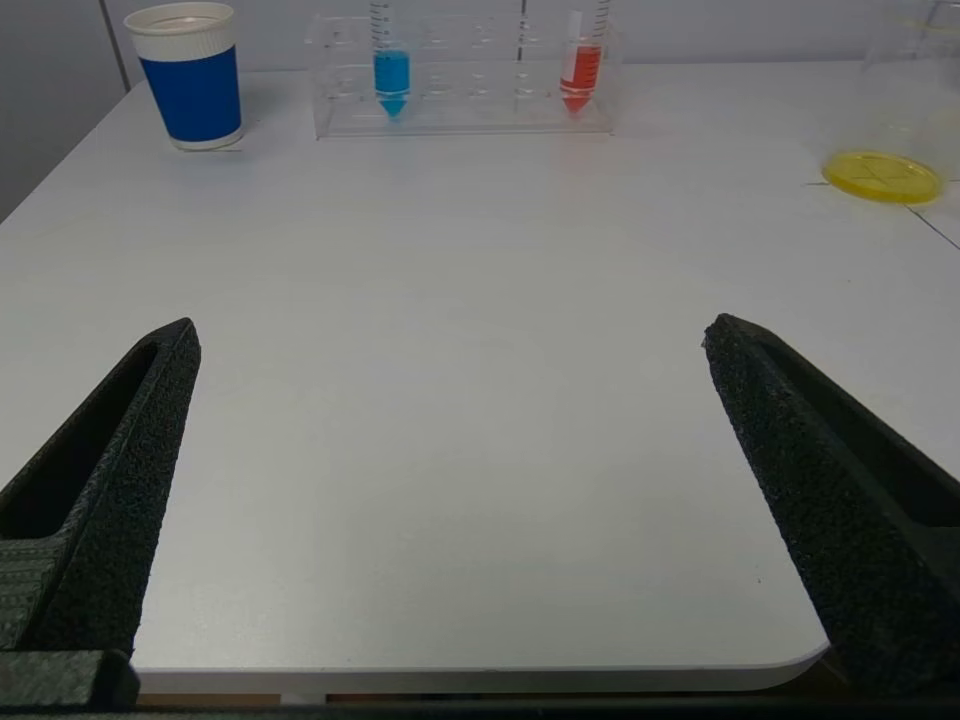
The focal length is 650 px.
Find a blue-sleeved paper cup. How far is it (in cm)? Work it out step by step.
Pixel: (182, 31)
Endpoints: (148, 79), (236, 72)
Span in pixels = √((236 - 148)² + (79 - 72)²) = 88 px
Real span ≈ 6.3 cm
Distance from the camera = focal length · real span / span in pixels = 650 · 6.3 / 88 = 46.5 cm
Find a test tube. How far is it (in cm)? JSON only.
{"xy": [391, 58], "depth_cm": 50.3}
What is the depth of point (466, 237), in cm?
40.0
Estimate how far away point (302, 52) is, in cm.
65.8
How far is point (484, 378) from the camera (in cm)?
30.5
